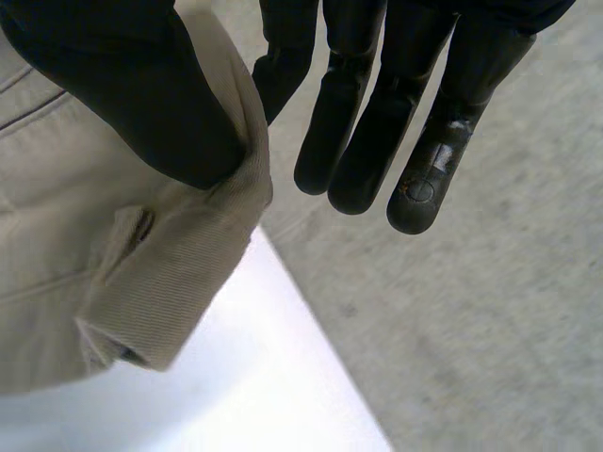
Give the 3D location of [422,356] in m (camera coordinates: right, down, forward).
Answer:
(0.221, 0.237, 0.655)

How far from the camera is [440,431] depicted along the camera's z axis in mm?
640

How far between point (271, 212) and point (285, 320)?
243 mm

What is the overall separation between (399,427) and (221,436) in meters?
0.398

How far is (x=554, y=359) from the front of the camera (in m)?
0.567

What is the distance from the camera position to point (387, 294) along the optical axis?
26.95 inches

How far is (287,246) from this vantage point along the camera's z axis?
0.780 metres

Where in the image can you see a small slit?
(141, 226)

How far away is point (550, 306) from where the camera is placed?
57.0 cm

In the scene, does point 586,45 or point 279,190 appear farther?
point 279,190

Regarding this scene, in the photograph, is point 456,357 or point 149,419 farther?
point 456,357

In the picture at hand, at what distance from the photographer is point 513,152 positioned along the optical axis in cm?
59.5

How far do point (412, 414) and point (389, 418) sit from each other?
0.044 meters

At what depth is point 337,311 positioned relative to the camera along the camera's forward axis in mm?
728

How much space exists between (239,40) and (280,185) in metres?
0.355

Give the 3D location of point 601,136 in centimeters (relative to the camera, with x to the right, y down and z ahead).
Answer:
(45.0, -12.9, 54.5)

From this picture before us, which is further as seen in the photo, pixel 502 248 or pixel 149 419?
pixel 502 248

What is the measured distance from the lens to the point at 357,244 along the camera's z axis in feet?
2.336
